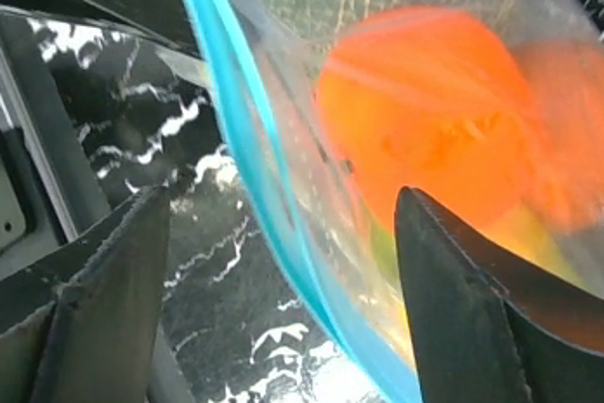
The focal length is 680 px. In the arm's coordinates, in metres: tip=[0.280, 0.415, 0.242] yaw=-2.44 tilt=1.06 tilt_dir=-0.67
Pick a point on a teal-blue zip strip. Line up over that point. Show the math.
Teal-blue zip strip: pixel (249, 127)
Going straight down, the gripper lands at: (280, 203)
Gap right in the picture ≈ -0.001 m
Gap up in the picture ≈ 0.015 m
Picture right, in the arm's axes = (cos(yaw), sin(yaw)) = (cos(-2.44), sin(-2.44)) = (-0.764, -0.645)
Picture up, in the arm's axes = (-sin(yaw), cos(yaw)) = (0.645, -0.764)
Move = gap right × picture right + gap up × picture up = -0.001 × (-0.764, -0.645) + 0.015 × (0.645, -0.764) = (0.010, -0.011) m
Target = tip + move = (0.280, 0.415) + (0.010, -0.011) = (0.290, 0.404) m
Distance to move = √(0.010² + (-0.011)²) = 0.015 m
Lined up to begin with (within 0.02 m)? 0.015 < 0.02, so yes
